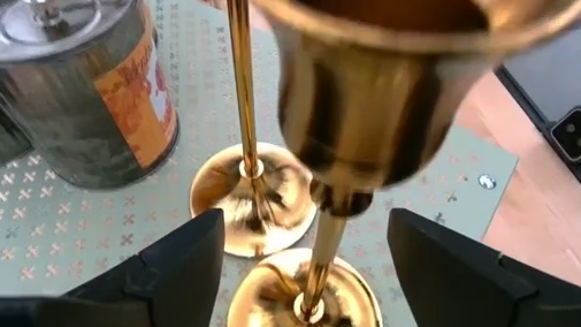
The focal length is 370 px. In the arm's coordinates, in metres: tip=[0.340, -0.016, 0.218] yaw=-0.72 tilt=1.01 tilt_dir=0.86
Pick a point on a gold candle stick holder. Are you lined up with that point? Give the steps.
Gold candle stick holder: at (253, 181)
Going straight down, the gripper lands at: (302, 295)
Error right in the picture ≈ -0.022 m
Error up in the picture ≈ 0.050 m
Picture right, in the arm's axes = (cos(yaw), sin(yaw)) = (cos(-0.72), sin(-0.72)) = (0.752, -0.659)
Picture up, in the arm's axes = (-sin(yaw), cos(yaw)) = (0.659, 0.752)
Move = error right × picture right + error up × picture up = -0.022 × (0.752, -0.659) + 0.050 × (0.659, 0.752) = (0.016, 0.052) m
New position = tip + move = (0.340, -0.016) + (0.016, 0.052) = (0.356, 0.036) m
Distance to move = √(0.016² + 0.052²) = 0.054 m
Lined up (within 0.02 m)? 0.054 ≥ 0.02, so no
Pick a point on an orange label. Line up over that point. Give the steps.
Orange label: at (130, 85)
Going straight down, the gripper lands at: (302, 295)
Error right in the picture ≈ -0.074 m
Error up in the picture ≈ 0.074 m
Picture right, in the arm's axes = (cos(yaw), sin(yaw)) = (cos(-0.72), sin(-0.72)) = (0.752, -0.659)
Picture up, in the arm's axes = (-sin(yaw), cos(yaw)) = (0.659, 0.752)
Move = error right × picture right + error up × picture up = -0.074 × (0.752, -0.659) + 0.074 × (0.659, 0.752) = (-0.007, 0.104) m
New position = tip + move = (0.340, -0.016) + (-0.007, 0.104) = (0.333, 0.088) m
Distance to move = √((-0.007)² + 0.104²) = 0.104 m
Lined up to begin with (within 0.02 m)? 0.104 ≥ 0.02, so no
